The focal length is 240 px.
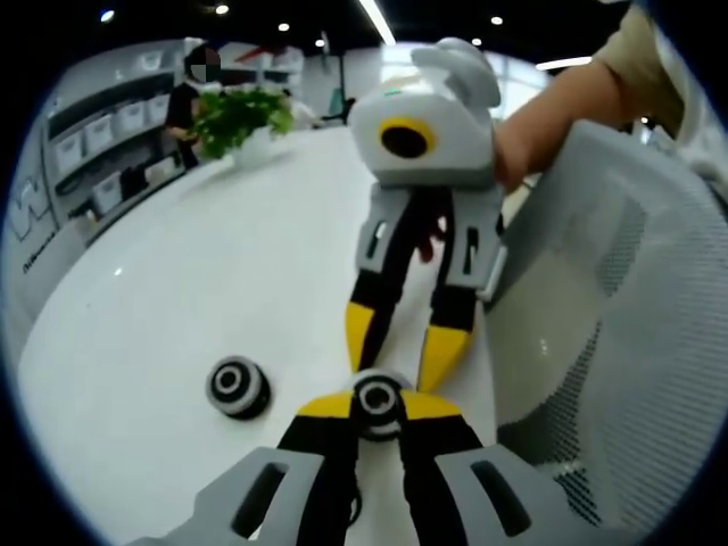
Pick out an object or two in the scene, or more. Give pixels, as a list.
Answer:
- mesh chair [614,342]

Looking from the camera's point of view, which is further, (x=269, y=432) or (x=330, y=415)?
(x=269, y=432)

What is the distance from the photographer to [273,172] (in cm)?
55.8

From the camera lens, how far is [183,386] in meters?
0.132

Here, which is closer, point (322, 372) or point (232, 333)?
point (322, 372)

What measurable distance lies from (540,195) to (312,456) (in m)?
0.245

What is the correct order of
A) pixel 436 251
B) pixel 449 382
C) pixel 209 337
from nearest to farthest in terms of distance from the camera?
1. pixel 449 382
2. pixel 209 337
3. pixel 436 251

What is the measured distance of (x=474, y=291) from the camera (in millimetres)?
116

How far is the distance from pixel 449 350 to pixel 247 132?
74.5 cm

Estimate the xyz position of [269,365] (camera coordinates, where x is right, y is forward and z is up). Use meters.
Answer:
(-0.074, 0.154, -0.062)

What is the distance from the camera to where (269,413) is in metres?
0.127

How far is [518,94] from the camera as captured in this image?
2971 millimetres

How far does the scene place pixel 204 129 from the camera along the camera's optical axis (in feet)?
1.578

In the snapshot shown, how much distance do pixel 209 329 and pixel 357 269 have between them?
0.479ft

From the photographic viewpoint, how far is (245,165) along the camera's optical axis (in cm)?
63.7

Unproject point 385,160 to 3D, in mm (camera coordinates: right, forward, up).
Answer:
(6, 119, 63)

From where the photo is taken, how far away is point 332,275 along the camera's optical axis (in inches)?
8.94

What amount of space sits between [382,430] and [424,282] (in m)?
0.138
